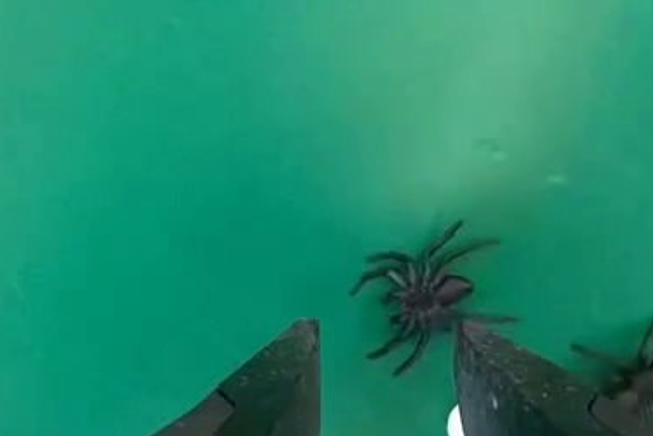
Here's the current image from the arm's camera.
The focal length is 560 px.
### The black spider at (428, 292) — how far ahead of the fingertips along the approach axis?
Roughly 0.012 m.

